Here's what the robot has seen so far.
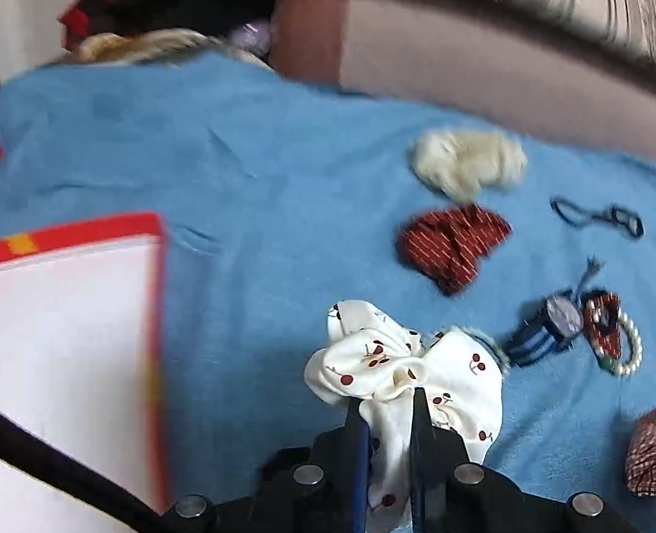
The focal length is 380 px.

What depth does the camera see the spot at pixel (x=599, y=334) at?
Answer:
25.0 cm.
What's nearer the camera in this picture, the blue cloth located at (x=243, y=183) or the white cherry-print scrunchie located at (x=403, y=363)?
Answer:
The white cherry-print scrunchie.
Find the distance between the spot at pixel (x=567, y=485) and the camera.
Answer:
18.0 cm.
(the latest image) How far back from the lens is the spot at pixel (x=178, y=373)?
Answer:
21.5 cm.
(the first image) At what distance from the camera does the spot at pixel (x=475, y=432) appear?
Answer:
11.3 cm.
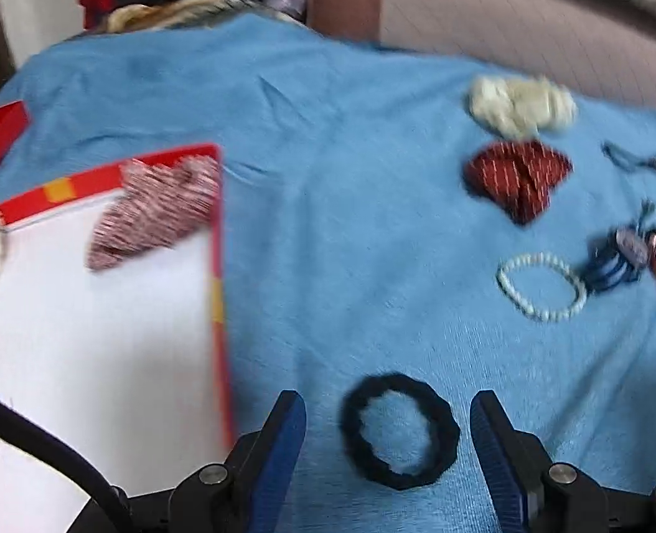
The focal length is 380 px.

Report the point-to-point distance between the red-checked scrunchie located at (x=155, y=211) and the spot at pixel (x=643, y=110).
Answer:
70.2 cm.
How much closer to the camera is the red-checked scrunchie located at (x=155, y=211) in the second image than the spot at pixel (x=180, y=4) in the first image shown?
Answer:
28.3 cm.
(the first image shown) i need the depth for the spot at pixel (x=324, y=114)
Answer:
42.6 cm.
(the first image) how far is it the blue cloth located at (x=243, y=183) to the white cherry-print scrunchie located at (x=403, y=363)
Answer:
25.2 cm.
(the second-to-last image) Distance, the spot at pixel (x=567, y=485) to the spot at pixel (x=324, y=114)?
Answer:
43.3 cm.
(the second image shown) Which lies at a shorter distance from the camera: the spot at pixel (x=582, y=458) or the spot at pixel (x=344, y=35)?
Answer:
The spot at pixel (x=582, y=458).
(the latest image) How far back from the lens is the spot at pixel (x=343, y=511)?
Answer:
14.5 cm.
